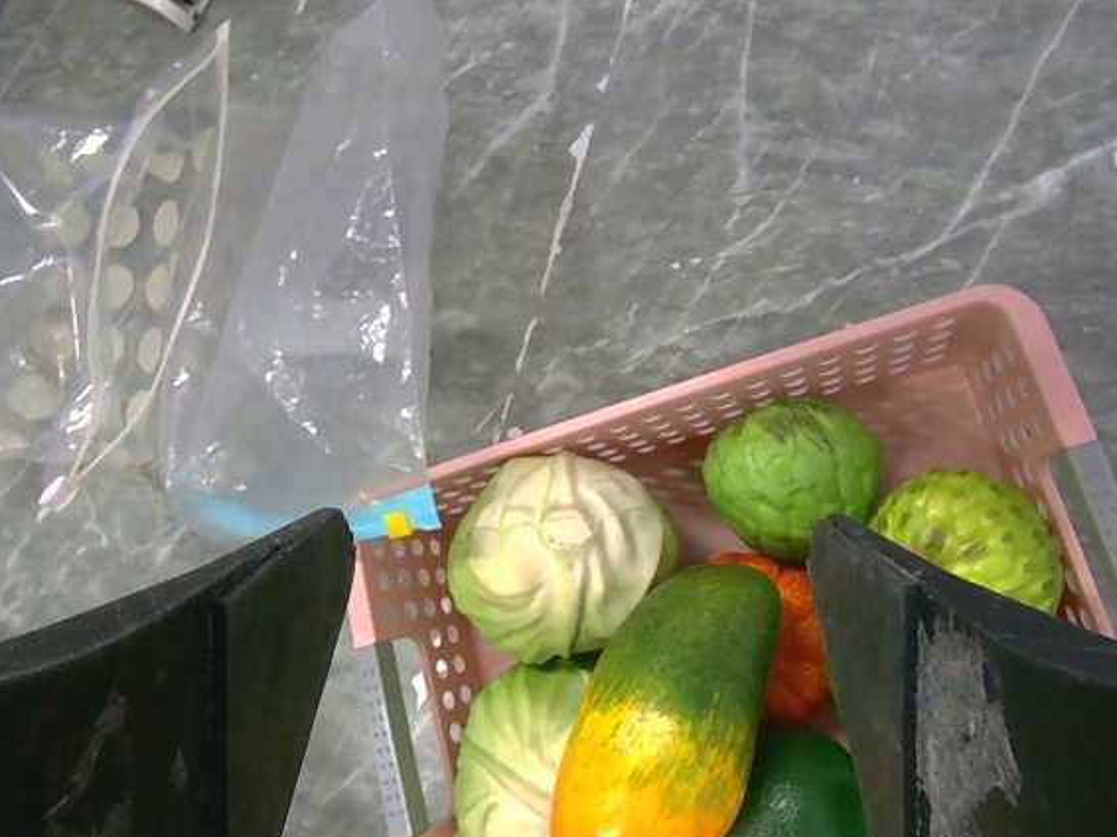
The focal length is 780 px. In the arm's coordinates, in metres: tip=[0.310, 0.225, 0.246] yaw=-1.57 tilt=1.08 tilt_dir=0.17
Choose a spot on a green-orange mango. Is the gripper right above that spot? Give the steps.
Green-orange mango: pixel (673, 739)
Where the gripper would land: (739, 547)
Error right in the picture ≈ -0.010 m
Error up in the picture ≈ -0.062 m
Picture right, in the arm's axes = (cos(yaw), sin(yaw)) = (cos(-1.57), sin(-1.57)) = (0.001, -1.000)
Picture up, in the arm's axes = (-sin(yaw), cos(yaw)) = (1.000, 0.001)
Move = error right · picture right + error up · picture up = -0.010 · (0.001, -1.000) + (-0.062) · (1.000, 0.001) = (-0.062, 0.010) m
Goal = tip + move = (0.310, 0.225) + (-0.062, 0.010) = (0.248, 0.235) m
Length of the move = √((-0.062)² + 0.010²) = 0.063 m
Lined up (within 0.02 m)? 0.063 ≥ 0.02, so no
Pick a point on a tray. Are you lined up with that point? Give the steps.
Tray: pixel (752, 385)
Where the gripper would land: (739, 547)
Error right in the picture ≈ 0.010 m
Error up in the picture ≈ 0.063 m
Picture right, in the arm's axes = (cos(yaw), sin(yaw)) = (cos(-1.57), sin(-1.57)) = (0.001, -1.000)
Picture up, in the arm's axes = (-sin(yaw), cos(yaw)) = (1.000, 0.001)
Move = error right · picture right + error up · picture up = 0.010 · (0.001, -1.000) + 0.063 · (1.000, 0.001) = (0.063, -0.010) m
Goal = tip + move = (0.310, 0.225) + (0.063, -0.010) = (0.373, 0.215) m
Length of the move = √(0.063² + (-0.010)²) = 0.064 m
Lined up (within 0.02 m)? 0.064 ≥ 0.02, so no
